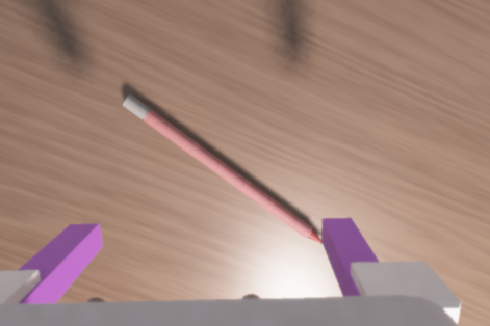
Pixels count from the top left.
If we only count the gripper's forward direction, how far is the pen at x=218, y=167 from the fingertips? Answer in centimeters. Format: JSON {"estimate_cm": 5.1}
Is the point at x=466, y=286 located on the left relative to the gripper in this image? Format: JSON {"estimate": false}
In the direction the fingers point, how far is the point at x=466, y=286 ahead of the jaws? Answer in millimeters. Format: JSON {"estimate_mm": 57}
